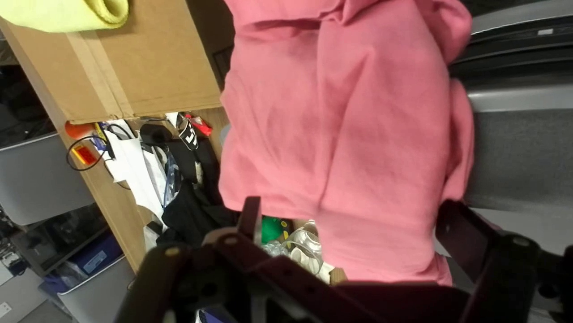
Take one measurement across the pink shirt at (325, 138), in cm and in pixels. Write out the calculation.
Real span ≈ 12.6 cm
Endpoints: (227, 136), (474, 143)
Span in pixels = √((474 - 227)² + (143 - 136)²) = 247 px
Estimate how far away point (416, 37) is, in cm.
12.9
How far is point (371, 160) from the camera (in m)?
0.139
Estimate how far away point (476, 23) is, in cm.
57.1
